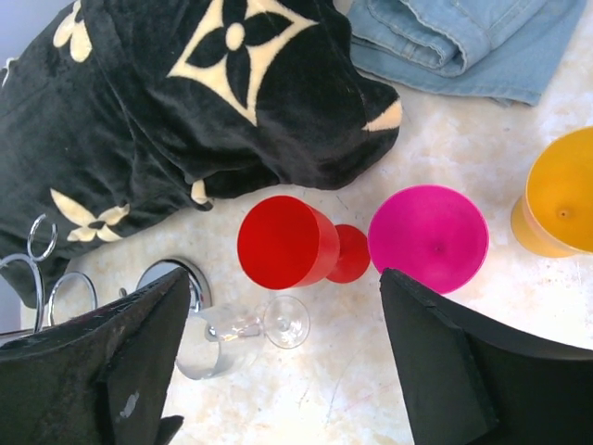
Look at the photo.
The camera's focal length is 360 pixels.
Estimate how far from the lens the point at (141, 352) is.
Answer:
100 mm
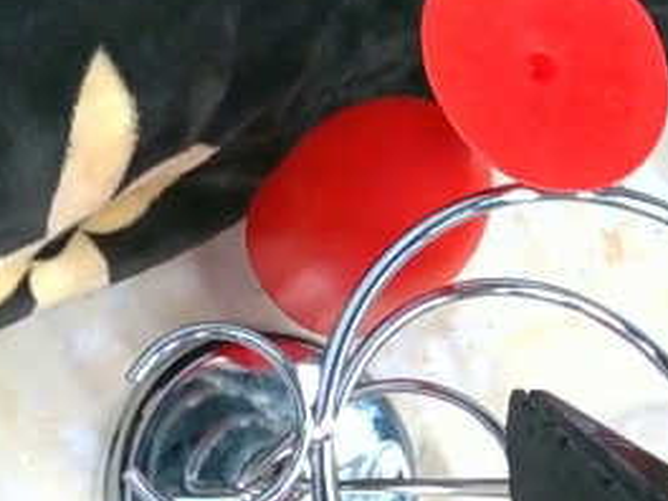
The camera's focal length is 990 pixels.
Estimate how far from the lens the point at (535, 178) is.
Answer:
261 mm
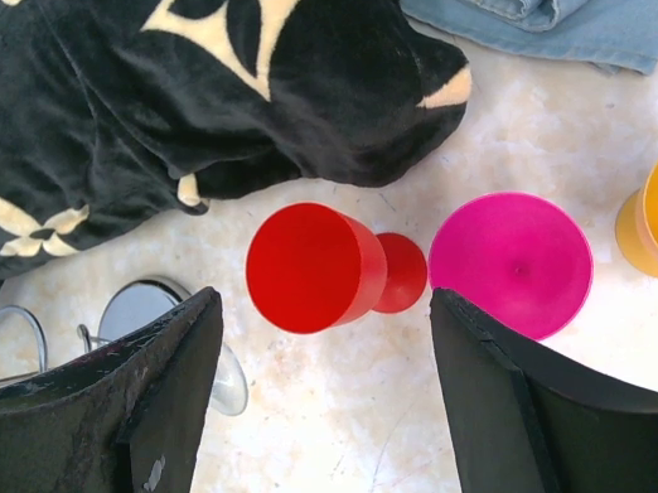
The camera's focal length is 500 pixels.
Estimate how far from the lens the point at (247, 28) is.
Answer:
330 mm
